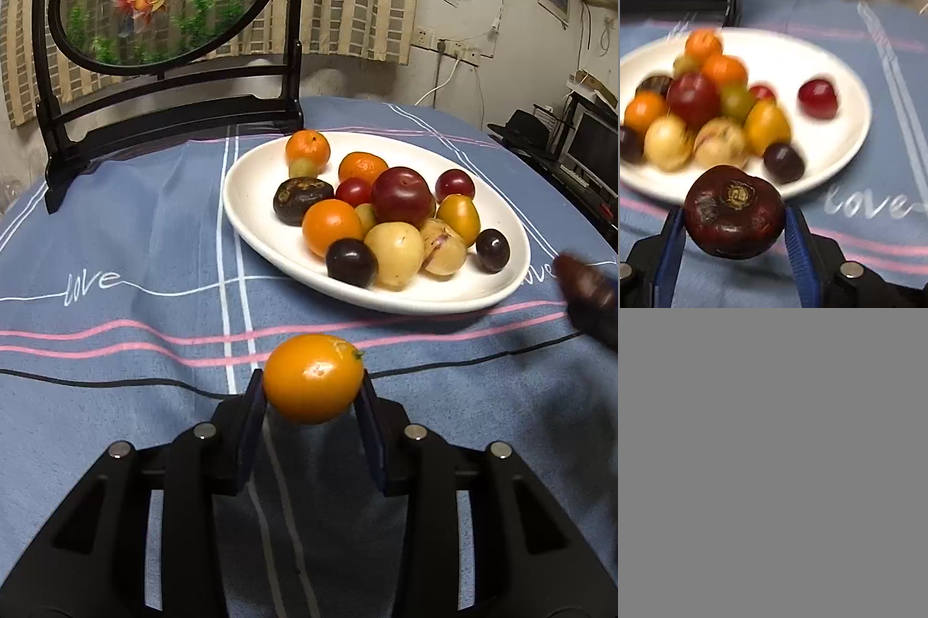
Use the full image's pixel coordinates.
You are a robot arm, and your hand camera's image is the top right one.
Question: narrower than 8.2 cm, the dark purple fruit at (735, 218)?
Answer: Yes

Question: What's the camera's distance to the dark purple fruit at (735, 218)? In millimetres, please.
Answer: 113 mm

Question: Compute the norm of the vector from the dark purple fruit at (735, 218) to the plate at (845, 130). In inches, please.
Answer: 6.5 in

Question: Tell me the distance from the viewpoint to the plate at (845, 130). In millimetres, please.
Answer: 245 mm

